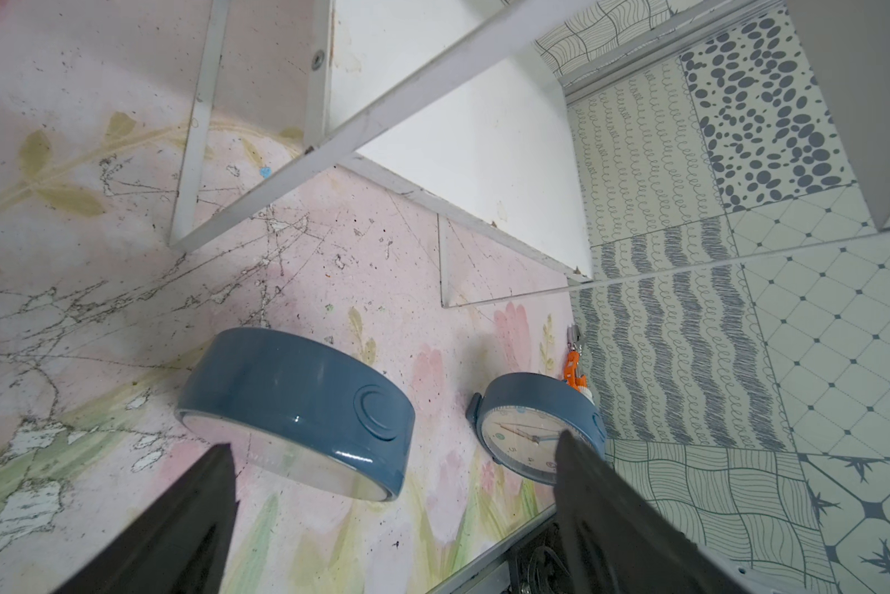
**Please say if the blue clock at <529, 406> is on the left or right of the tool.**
Right.

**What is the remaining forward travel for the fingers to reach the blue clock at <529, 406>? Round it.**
20 cm.

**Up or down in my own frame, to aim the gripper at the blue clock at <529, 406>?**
Down.

